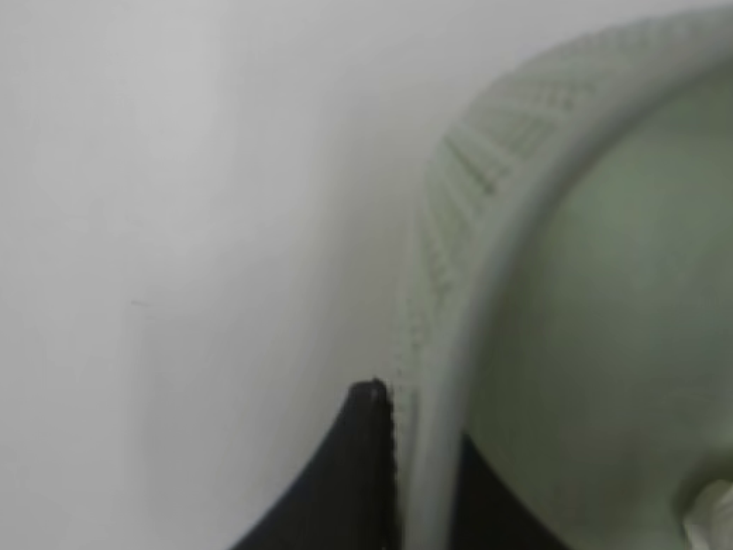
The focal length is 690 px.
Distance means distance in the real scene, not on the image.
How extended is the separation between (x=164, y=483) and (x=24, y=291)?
66mm

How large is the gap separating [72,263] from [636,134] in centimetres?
14.3

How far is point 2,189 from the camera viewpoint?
0.570 ft

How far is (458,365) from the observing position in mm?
172

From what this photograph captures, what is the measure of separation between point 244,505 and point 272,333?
0.173 ft

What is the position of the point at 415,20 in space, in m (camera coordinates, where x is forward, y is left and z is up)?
(0.173, -0.012, 0.064)

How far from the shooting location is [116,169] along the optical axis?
17.5 centimetres

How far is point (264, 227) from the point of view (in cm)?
18.4

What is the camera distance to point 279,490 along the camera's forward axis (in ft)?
0.673

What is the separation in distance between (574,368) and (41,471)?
146 millimetres

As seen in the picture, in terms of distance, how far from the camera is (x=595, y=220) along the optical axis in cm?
16.5

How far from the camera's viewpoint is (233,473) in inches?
7.97

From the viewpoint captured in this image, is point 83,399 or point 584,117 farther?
point 83,399

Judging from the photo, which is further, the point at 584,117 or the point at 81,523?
the point at 81,523

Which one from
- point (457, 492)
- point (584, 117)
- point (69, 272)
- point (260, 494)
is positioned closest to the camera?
point (457, 492)

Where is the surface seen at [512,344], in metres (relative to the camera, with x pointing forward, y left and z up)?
(0.171, -0.036, -0.017)

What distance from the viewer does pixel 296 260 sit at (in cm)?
18.7

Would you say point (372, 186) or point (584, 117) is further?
point (372, 186)

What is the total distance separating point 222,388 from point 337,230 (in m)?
0.055

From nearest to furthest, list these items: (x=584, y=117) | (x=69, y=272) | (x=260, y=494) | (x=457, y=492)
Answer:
1. (x=457, y=492)
2. (x=584, y=117)
3. (x=69, y=272)
4. (x=260, y=494)

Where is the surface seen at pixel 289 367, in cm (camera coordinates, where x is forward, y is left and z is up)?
(19.6, 2.2, -2.6)

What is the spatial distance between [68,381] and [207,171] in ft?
0.225

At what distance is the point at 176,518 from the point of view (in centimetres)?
20.4
